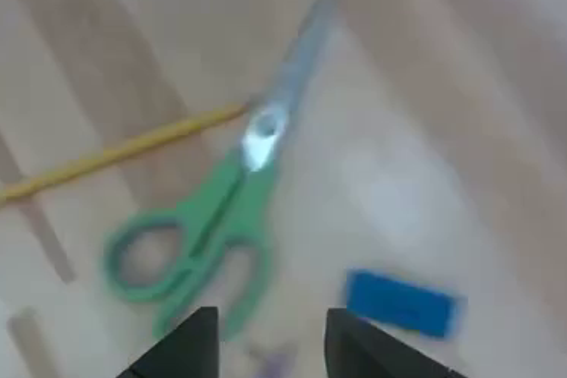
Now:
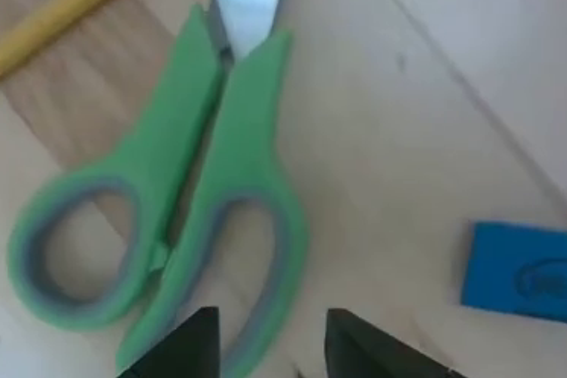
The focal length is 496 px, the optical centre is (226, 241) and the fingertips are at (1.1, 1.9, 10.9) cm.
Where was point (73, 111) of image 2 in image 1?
[156, 184]
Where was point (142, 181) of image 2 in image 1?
[188, 223]
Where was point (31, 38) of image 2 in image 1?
[141, 146]
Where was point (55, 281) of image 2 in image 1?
[122, 272]
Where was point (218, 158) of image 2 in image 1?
[232, 218]
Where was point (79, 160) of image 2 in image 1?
[153, 208]
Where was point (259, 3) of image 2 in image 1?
[264, 152]
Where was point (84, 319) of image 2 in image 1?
[136, 294]
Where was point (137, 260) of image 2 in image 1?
[175, 265]
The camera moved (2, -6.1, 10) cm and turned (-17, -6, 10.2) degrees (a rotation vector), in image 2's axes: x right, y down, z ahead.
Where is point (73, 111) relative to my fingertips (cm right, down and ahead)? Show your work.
Same point in image 1: (156, 184)
Lens distortion: small
With the camera's turn undone = (156, 184) rotated by (17, 6, -10.2) degrees = (182, 37)
Parallax in x = 182 − 73 = 109 px
Pixels from centre = 182 − 226 = -44 px
Depth = (focal length × move right − pixels from centre × move ahead) / parallax = (496 × 2 − (-44) × 10) / 109 = (992 − (-440)) / 109 = 1432 / 109 = 13.1 cm
Right of the camera = (x − centre x) × depth / focal length = (73 − 226) × 13.1 / 496 = -4.0 cm
Down from the camera = (y − centre y) × depth / focal length = (111 − 241) × 13.1 / 496 = -3.4 cm
From the fingertips = (right, down, depth) − fingertips = (-4.0, -3.4, 13.1) − (1.1, 1.9, 10.9) = (-5.1, -5.3, 2.2) cm
Would the fingertips close on that exact spot? no
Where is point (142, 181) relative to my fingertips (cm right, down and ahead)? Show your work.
Same point in image 1: (188, 223)
Lens distortion: small
With the camera's turn undone = (188, 223) rotated by (17, 6, -10.2) degrees = (223, 73)
Parallax in y = 73 − 181 = -108 px
Pixels from centre = 73 − 241 = -168 px
Depth = (focal length × move down − pixels from centre × move ahead) / parallax = (496 × (-6.1) − (-168) × 10) / (-108) = (-3025.6 − (-1680)) / (-108) = -1345.6 / (-108) = 12.5 cm
Right of the camera = (x − centre x) × depth / focal length = (142 − 226) × 12.5 / 496 = -2.1 cm
Down from the camera = (y − centre y) × depth / focal length = (181 − 241) × 12.5 / 496 = -1.5 cm
From the fingertips = (right, down, depth) − fingertips = (-2.1, -1.5, 12.5) − (1.1, 1.9, 10.9) = (-3.2, -3.4, 1.6) cm
Would the fingertips close on that exact spot? no
